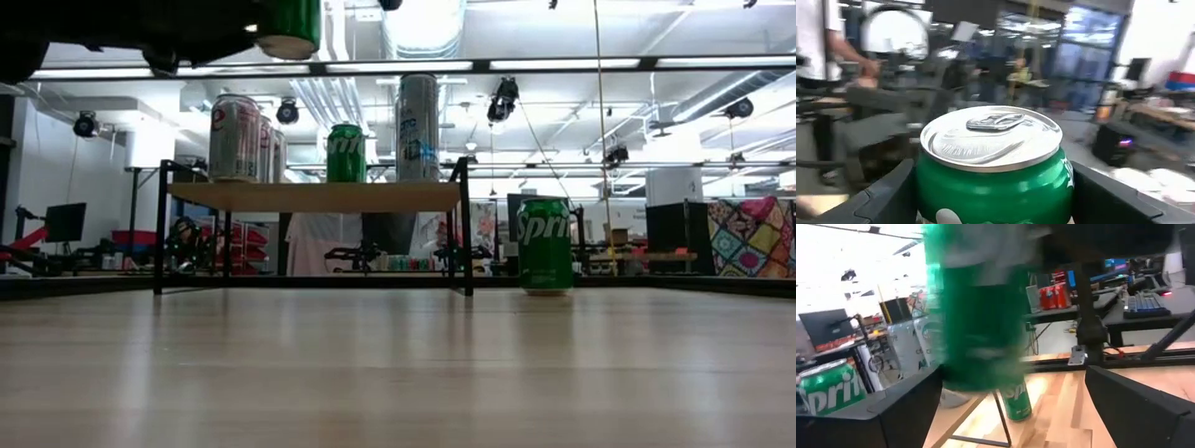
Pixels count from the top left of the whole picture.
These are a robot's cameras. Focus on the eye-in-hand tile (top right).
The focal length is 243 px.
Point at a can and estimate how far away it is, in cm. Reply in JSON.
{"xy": [992, 185], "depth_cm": 7.3}
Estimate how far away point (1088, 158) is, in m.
3.16
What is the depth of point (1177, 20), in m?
3.45
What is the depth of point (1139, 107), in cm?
284.7
